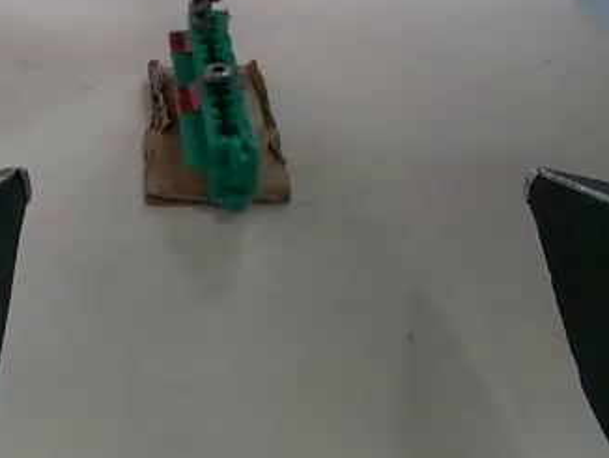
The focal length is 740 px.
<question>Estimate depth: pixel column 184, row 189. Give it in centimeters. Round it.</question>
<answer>Approximately 13 cm.</answer>
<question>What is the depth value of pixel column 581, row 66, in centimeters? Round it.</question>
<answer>Approximately 18 cm.</answer>
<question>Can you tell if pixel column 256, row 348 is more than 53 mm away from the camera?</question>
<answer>Yes.</answer>
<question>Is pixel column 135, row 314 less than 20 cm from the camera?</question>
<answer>Yes.</answer>
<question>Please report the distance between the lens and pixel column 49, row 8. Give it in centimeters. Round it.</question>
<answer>Approximately 17 cm.</answer>
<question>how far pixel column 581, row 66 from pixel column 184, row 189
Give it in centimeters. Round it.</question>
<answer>Approximately 11 cm.</answer>
